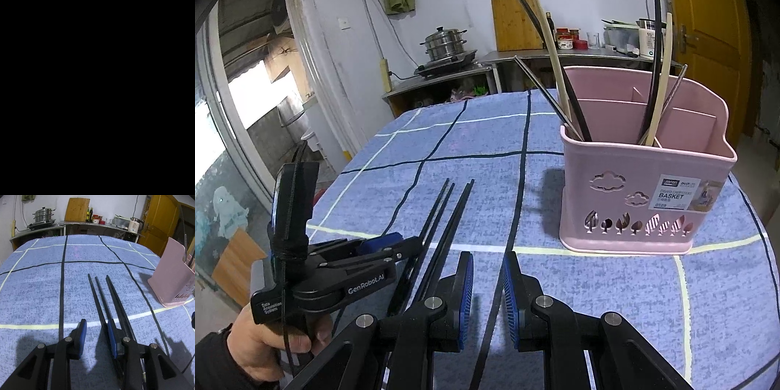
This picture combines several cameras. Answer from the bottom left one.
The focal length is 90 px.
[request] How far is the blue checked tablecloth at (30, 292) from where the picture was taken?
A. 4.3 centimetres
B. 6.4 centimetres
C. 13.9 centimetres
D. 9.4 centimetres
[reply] C
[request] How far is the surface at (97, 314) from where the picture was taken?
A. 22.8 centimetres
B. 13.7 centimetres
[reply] B
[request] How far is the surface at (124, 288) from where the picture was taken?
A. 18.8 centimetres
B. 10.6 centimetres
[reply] A
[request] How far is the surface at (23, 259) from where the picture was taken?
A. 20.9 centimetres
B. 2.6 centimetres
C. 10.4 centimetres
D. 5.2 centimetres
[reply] A
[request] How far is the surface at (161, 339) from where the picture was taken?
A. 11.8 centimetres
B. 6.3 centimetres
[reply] A
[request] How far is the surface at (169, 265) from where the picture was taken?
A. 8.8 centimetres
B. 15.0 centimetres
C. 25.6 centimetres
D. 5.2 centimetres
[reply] B
